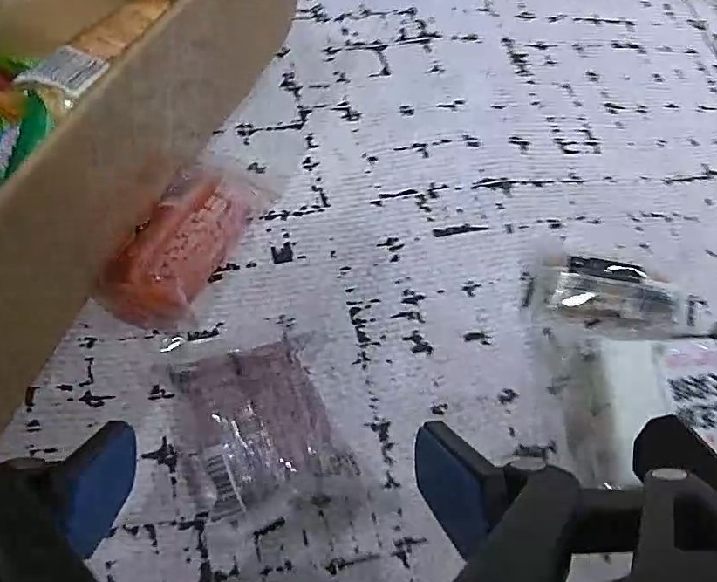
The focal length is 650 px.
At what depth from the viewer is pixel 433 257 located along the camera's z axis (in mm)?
223

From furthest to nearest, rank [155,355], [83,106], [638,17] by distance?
[638,17] > [155,355] > [83,106]

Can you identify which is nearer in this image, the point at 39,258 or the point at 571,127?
the point at 39,258

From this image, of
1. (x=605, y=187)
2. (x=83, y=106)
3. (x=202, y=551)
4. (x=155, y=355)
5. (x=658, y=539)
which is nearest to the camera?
(x=658, y=539)

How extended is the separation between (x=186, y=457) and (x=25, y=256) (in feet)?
0.276

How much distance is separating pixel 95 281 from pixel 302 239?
0.243ft

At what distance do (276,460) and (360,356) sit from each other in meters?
0.049

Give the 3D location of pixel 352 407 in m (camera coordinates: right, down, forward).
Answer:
(-0.001, 0.035, 0.195)

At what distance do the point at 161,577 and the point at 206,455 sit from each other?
0.130 feet

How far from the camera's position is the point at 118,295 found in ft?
0.612

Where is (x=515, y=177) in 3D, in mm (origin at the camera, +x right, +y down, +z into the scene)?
(62, -43, 245)

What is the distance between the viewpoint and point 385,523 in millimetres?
181

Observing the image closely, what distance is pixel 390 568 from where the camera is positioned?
0.576 feet

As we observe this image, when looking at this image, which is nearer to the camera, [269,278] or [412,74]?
[269,278]

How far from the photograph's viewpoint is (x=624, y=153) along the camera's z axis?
269 millimetres

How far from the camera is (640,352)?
20.0 cm

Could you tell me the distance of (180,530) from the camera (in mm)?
170

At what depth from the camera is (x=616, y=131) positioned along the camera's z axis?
0.898 ft

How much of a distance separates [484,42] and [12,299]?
23.6 centimetres

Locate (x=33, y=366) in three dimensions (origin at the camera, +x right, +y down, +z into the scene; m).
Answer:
(-0.086, 0.021, 0.156)

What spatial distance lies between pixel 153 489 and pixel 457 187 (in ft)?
0.490

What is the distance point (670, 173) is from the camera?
0.889ft
